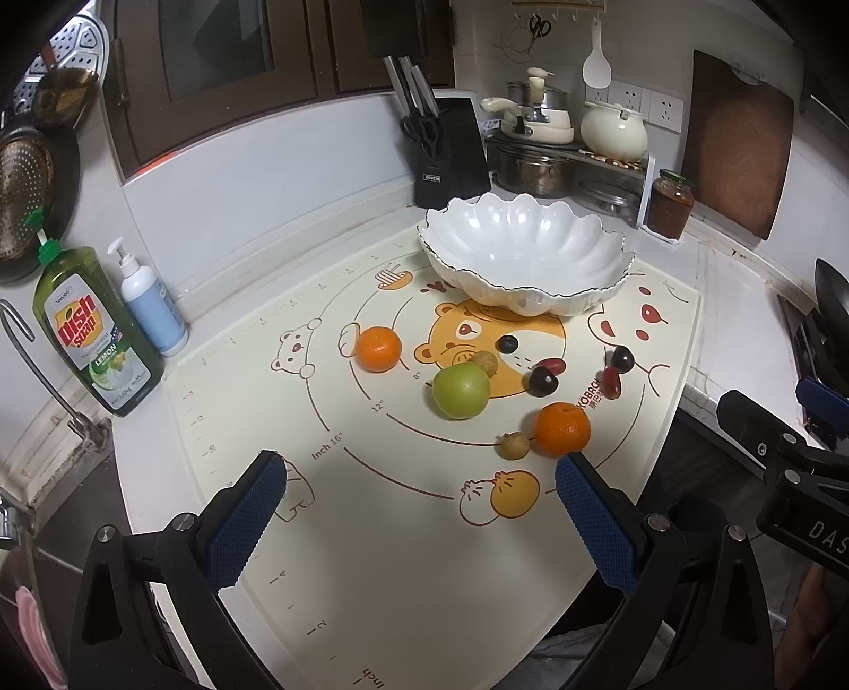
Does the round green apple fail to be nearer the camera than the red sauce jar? no
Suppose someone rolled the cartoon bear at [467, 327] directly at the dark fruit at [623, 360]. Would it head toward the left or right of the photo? right
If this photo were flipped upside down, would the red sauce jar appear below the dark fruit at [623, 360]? yes
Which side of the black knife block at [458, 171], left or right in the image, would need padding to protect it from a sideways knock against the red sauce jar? right
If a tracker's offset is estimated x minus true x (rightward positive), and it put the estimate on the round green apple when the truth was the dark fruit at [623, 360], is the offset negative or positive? negative
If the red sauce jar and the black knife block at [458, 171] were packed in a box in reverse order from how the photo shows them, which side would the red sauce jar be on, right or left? left
